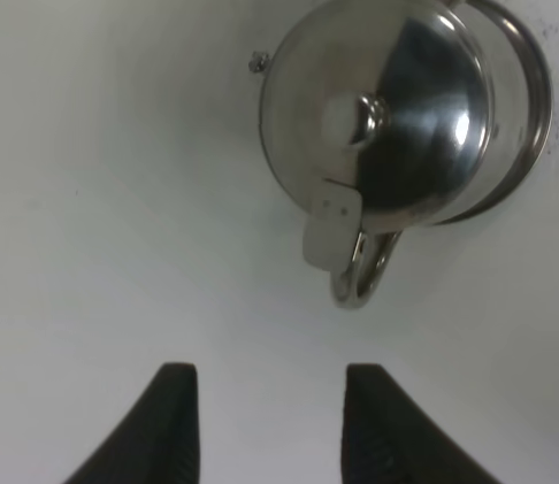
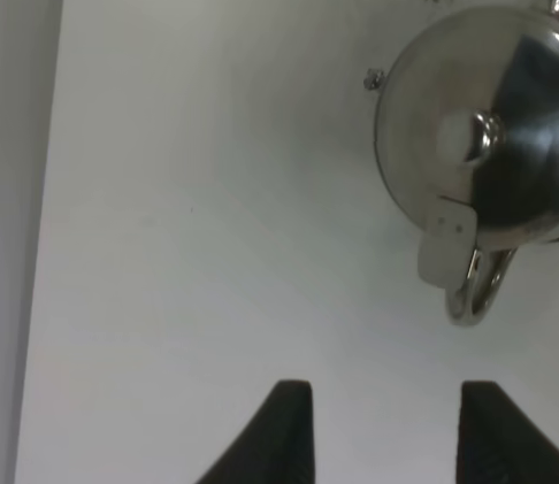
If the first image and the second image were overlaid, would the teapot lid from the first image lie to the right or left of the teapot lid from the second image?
left
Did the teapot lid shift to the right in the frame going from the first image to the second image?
yes
